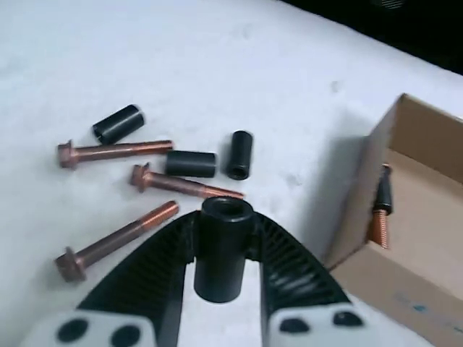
measured depth of the upright black sleeve near (221, 246) ... 12.3 cm.
width (the upright black sleeve near (221, 246)) ... 1.9 cm.
the upright black sleeve near (221, 246) measured length ... 4.4 cm.
